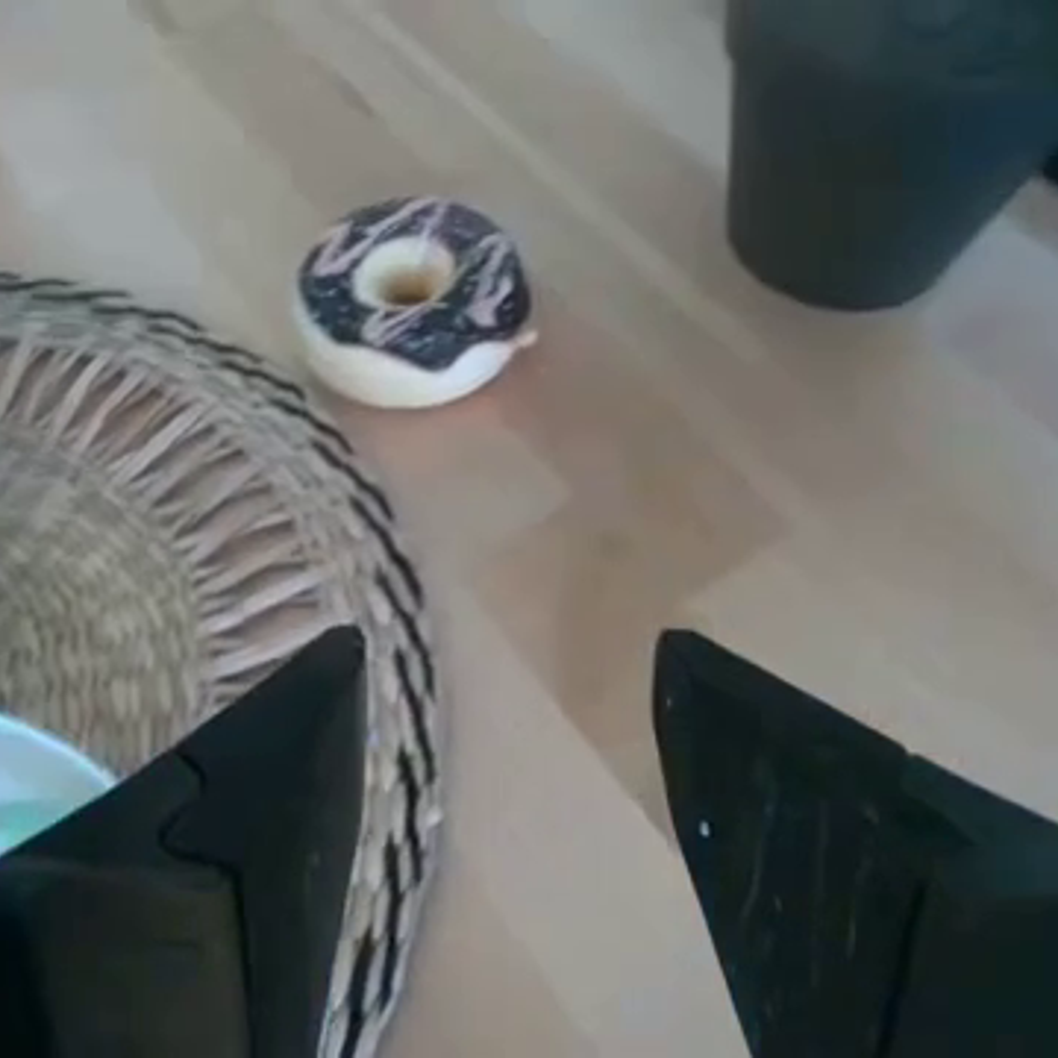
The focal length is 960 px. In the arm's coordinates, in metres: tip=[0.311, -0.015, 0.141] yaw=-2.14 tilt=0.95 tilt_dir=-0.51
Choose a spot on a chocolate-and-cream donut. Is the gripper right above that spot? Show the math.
Chocolate-and-cream donut: at (409, 295)
Where the gripper would land: (524, 940)
Gap right in the picture ≈ -0.027 m
Gap up in the picture ≈ 0.198 m
Picture right, in the arm's axes = (cos(yaw), sin(yaw)) = (cos(-2.14), sin(-2.14)) = (-0.539, -0.842)
Picture up, in the arm's axes = (-sin(yaw), cos(yaw)) = (0.842, -0.539)
Move = gap right * picture right + gap up * picture up = -0.027 * (-0.539, -0.842) + 0.198 * (0.842, -0.539) = (0.181, -0.084) m
Target = tip + move = (0.311, -0.015) + (0.181, -0.084) = (0.492, -0.099) m
Length of the move = sqrt(0.181^2 + (-0.084)^2) = 0.200 m
Lined up (within 0.02 m)? 0.200 >= 0.02, so no
